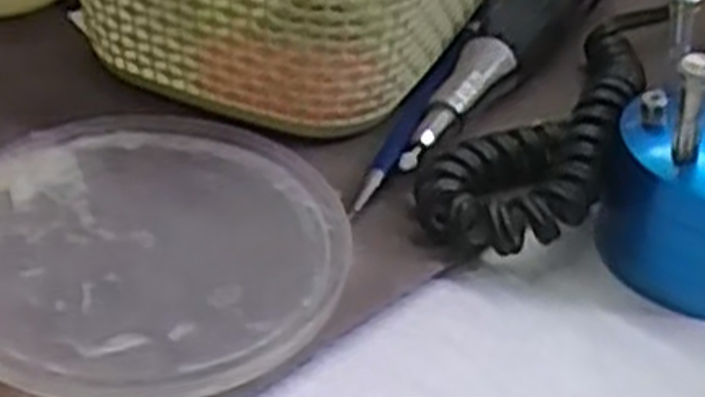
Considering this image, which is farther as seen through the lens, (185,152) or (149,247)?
(185,152)

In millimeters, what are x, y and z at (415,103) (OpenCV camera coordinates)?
(19, -29, 349)

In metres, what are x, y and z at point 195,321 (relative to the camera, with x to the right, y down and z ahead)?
(-0.037, 0.029, 0.274)

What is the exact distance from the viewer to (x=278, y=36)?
316 mm

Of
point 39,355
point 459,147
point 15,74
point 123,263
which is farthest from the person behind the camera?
point 15,74

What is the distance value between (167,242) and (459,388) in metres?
0.084

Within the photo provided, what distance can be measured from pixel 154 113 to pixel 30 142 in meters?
0.038

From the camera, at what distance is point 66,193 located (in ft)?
1.017

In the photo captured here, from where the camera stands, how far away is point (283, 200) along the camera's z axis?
0.311 metres

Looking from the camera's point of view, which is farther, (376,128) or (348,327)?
(376,128)

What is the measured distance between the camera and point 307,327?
277 mm

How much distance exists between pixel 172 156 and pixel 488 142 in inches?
3.55

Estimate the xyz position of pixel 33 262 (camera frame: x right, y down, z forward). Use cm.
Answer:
(-7.9, 1.6, 28.8)

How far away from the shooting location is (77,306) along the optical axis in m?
0.274

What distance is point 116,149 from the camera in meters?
0.330

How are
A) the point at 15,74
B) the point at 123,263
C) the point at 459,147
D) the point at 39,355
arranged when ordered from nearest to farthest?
the point at 39,355 < the point at 123,263 < the point at 459,147 < the point at 15,74

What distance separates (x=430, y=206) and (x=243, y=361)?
0.072 m

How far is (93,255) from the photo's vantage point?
292 millimetres

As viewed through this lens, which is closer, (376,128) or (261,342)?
(261,342)

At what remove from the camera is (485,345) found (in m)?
0.285

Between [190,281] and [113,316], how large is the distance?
0.069 ft

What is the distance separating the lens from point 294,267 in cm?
28.9
